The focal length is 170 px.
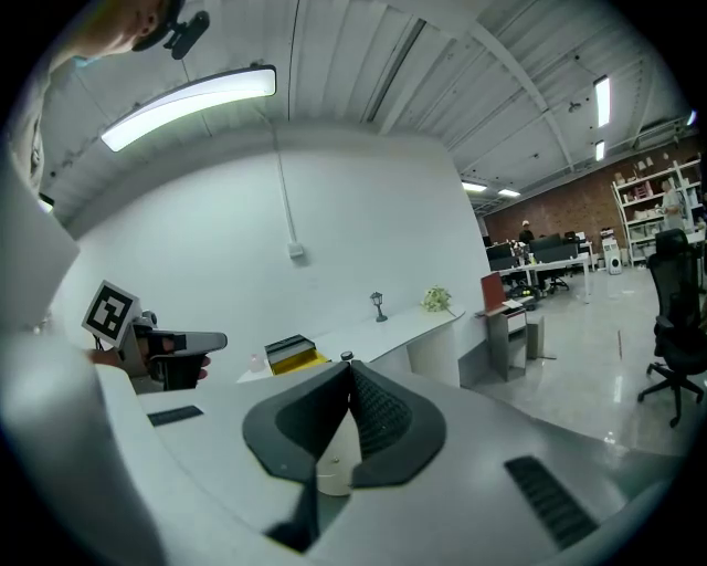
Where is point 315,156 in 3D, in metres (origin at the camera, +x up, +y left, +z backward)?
(1.030, 0.326, -1.182)

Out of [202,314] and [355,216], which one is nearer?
[202,314]

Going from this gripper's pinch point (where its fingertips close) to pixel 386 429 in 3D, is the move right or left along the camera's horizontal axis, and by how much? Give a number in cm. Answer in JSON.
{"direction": "right", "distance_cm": 2.2}

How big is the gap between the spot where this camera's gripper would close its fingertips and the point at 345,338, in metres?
0.81

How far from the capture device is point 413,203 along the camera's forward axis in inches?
56.09

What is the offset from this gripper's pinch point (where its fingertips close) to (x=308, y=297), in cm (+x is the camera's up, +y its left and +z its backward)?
(-6.2, 29.2, -95.2)

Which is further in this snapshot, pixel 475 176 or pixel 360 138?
pixel 475 176

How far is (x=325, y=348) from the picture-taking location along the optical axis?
79.4 cm

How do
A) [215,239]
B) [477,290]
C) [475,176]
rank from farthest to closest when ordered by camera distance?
[475,176], [477,290], [215,239]

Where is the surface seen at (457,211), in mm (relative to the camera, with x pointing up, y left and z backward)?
(773, -1163, -1629)

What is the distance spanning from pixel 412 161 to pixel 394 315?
5.255 ft

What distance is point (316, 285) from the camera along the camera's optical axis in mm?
1084

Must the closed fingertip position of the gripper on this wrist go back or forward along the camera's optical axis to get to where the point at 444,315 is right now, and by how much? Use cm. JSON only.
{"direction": "forward", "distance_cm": 68.8}

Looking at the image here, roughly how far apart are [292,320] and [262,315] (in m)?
0.19

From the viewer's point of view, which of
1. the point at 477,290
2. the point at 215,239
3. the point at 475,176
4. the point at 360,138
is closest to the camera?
the point at 215,239

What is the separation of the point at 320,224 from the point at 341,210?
20.4 cm

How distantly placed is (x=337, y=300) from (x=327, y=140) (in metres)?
1.40

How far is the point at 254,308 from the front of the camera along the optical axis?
3.104 feet

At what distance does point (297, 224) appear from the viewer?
1.09m

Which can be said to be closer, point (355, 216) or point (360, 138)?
point (355, 216)

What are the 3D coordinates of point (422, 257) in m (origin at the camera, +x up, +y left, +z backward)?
(0.202, -0.588, -1.380)

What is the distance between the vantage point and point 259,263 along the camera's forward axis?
0.98 m

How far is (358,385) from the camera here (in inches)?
3.63

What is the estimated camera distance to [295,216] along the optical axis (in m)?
1.09

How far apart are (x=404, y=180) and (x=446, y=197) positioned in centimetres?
56.3

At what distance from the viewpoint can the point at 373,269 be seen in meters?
1.22

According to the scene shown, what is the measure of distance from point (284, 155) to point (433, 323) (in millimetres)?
1581
